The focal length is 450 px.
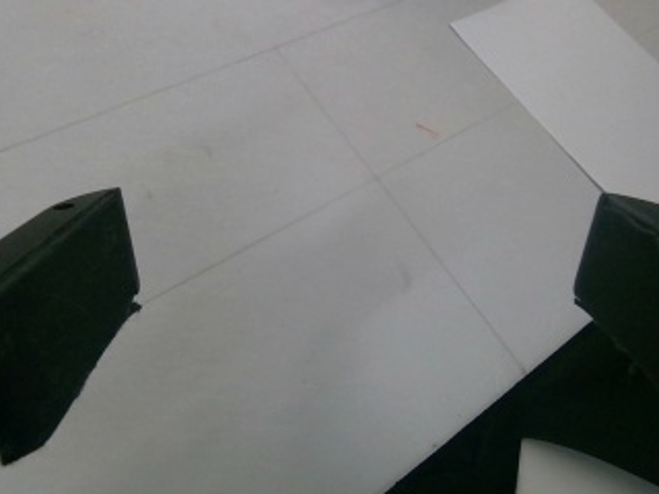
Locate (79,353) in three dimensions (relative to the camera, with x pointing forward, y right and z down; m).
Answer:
(0.073, -0.041, 0.017)

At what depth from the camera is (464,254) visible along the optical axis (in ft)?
0.66

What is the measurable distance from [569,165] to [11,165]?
0.26 m

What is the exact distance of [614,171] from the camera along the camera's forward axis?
9.24 inches

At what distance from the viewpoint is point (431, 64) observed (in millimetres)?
246

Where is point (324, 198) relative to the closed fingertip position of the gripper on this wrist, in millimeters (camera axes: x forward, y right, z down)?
(95, -6, -17)

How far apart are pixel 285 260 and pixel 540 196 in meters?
0.13

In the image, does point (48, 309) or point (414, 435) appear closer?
point (48, 309)

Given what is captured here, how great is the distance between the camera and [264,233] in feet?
0.63

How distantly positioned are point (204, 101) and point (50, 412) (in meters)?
0.18

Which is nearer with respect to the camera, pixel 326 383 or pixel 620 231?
pixel 620 231

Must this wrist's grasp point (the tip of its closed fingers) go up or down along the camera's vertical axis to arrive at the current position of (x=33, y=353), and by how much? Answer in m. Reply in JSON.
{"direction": "down", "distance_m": 0.020}

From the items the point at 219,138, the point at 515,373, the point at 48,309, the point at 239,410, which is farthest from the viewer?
the point at 219,138

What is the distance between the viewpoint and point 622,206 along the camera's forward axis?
78 mm

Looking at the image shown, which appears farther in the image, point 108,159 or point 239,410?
point 108,159

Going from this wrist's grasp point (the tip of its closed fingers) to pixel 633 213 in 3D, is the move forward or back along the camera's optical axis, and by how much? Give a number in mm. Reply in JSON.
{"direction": "back", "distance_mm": 32}

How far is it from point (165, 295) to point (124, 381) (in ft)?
0.11

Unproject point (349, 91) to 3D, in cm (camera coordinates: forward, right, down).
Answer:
(23.0, 1.0, -8.0)

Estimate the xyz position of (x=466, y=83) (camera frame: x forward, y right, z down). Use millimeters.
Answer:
(244, 75, -90)

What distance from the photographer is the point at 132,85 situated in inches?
8.36

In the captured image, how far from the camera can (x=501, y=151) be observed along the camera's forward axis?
0.23 meters

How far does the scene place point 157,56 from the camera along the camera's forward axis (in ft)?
0.73

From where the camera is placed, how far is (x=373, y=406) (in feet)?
0.56

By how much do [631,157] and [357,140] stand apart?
0.493 ft

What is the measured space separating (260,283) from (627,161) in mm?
205

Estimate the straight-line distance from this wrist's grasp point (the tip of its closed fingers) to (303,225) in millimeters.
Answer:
90

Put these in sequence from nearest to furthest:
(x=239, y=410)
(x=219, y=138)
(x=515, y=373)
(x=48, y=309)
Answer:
(x=48, y=309), (x=239, y=410), (x=515, y=373), (x=219, y=138)
